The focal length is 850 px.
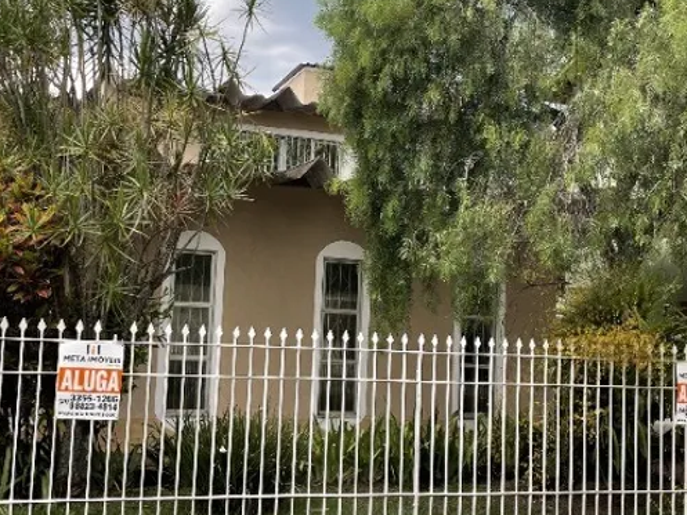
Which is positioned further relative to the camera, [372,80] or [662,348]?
[372,80]

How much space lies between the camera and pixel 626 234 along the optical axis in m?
7.11

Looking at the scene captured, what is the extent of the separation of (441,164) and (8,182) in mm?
3713

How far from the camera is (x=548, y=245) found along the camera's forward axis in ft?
21.4

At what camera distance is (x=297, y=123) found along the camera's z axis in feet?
37.7

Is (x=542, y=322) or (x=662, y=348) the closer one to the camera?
(x=662, y=348)

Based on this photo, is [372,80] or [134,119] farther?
[372,80]

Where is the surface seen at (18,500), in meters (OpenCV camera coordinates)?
(-2.01, 1.50, 5.19)

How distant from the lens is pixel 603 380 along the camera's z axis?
6.80m

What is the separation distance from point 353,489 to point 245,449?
89 cm

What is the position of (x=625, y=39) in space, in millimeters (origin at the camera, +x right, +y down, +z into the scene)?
(2291, -1777, 7002)

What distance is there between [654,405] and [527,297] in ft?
10.0

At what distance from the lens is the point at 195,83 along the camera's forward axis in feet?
20.0

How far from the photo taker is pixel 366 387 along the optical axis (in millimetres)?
8400

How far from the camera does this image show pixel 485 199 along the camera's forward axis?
7069 mm

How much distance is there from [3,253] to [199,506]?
7.29ft

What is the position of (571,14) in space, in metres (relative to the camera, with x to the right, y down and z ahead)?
(2.07, -2.21, 7.81)

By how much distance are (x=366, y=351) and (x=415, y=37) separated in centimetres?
319

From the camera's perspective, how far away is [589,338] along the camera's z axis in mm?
6728

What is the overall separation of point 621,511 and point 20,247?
471 centimetres

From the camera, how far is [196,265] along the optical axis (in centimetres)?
893

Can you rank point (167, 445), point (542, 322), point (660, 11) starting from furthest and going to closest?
point (542, 322) > point (660, 11) > point (167, 445)

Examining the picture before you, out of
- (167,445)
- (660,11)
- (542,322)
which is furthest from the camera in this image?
(542,322)
